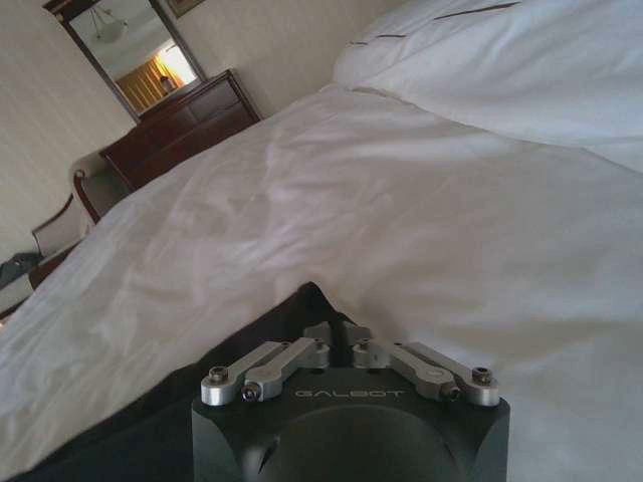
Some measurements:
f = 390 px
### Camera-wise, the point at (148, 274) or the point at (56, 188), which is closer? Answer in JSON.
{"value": "point at (148, 274)"}

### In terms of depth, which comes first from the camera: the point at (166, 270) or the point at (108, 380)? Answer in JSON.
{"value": "point at (108, 380)"}

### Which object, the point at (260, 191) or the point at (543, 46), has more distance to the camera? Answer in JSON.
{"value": "point at (260, 191)"}

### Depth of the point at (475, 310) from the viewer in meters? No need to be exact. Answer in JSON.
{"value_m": 0.23}

